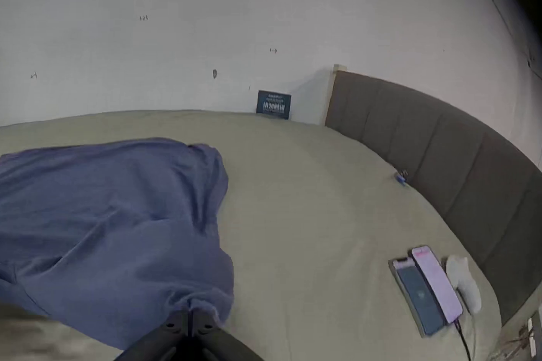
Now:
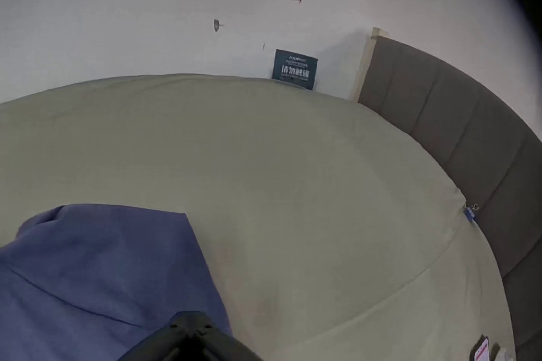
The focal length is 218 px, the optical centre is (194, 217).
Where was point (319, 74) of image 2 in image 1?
[293, 107]
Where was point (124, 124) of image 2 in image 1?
[157, 135]
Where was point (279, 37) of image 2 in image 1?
[261, 80]
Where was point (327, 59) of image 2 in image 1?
[298, 94]
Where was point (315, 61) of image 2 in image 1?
[289, 97]
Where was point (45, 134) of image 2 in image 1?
[102, 138]
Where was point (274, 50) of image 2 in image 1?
[257, 91]
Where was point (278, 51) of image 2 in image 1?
[260, 92]
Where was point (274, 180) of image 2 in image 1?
[242, 158]
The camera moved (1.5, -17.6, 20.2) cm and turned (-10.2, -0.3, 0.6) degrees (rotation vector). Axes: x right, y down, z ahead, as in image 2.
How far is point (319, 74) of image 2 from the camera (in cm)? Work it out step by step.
In image 1: (293, 107)
Lens distortion: too large to triangulate
Depth by eye: about 64.3 cm
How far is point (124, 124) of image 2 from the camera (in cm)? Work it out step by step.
In image 1: (157, 135)
Lens distortion: too large to triangulate
Depth by eye: about 34.9 cm
